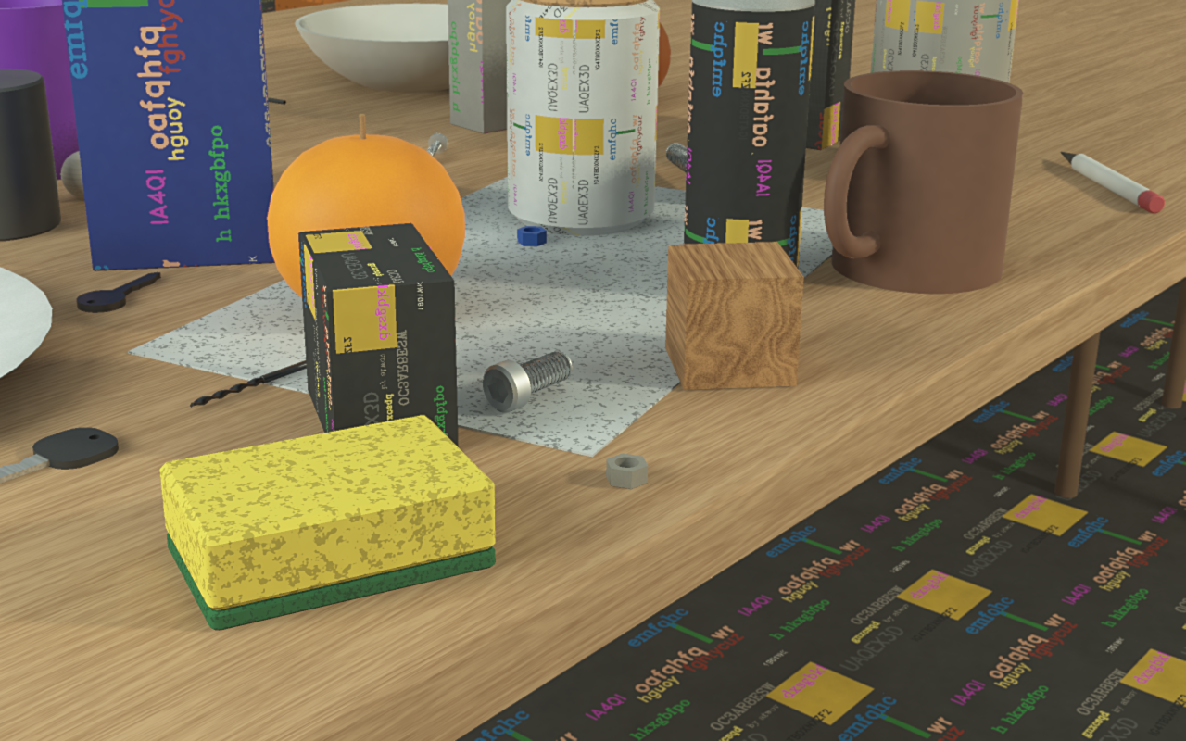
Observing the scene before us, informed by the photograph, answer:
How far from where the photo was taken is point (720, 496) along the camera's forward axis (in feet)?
1.712

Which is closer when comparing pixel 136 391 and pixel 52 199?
pixel 136 391

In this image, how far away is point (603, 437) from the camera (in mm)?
562

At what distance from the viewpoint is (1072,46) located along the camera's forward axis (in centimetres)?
131.2

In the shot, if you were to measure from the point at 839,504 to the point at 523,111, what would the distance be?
1.288 metres

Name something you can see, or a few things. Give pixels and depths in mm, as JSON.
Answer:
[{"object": "pen", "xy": [1116, 182], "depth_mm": 874}, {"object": "key", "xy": [65, 452], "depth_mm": 541}]

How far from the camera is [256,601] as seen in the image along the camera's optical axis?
0.443 meters

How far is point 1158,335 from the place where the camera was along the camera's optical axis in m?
2.559

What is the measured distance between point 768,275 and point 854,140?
11.9 cm

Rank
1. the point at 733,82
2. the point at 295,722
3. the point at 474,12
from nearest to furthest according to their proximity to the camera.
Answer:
the point at 295,722 < the point at 733,82 < the point at 474,12

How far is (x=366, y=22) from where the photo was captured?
1193 mm

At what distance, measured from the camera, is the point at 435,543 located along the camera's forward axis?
0.461 m

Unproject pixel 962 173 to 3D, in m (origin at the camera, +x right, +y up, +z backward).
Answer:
(0.165, 0.088, -0.696)

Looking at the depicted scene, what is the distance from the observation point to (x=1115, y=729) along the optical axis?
1531 millimetres

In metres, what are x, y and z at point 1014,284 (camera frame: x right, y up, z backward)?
(0.197, 0.040, -0.730)

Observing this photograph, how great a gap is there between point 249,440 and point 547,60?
0.927 feet

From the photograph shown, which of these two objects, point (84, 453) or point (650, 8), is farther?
point (650, 8)

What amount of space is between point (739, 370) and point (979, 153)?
17.6 cm
